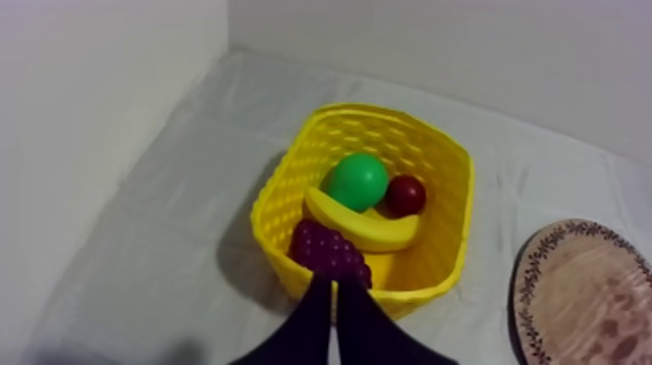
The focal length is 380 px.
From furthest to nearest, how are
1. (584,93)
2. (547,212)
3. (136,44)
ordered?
1. (584,93)
2. (547,212)
3. (136,44)

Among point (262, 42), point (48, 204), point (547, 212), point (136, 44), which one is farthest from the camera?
point (262, 42)

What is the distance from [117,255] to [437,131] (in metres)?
0.408

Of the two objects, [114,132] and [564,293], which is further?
[114,132]

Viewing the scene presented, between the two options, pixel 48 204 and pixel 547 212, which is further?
pixel 547 212

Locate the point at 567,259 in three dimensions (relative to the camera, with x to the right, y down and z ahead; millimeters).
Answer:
(321, 97, 418)

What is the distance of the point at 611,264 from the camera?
0.411m

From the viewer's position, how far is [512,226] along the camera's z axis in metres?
0.460

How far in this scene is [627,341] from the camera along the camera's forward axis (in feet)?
1.095

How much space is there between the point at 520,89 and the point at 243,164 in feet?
1.598

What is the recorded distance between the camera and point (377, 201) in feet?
1.444

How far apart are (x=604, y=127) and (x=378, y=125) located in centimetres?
48.8

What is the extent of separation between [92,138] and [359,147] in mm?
336

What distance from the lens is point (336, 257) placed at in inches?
14.15

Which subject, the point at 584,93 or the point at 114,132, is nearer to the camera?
the point at 114,132

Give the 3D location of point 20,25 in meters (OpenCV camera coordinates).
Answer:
(-0.284, -0.150, 0.239)

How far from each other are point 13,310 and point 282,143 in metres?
0.429

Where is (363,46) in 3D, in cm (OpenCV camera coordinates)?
(6.6, -24.7, 62.6)

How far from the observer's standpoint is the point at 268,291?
390mm

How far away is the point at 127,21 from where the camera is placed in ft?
1.295

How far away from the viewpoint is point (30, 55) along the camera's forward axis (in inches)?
10.36

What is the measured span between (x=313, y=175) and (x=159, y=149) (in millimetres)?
251

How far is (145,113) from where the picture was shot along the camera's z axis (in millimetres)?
495
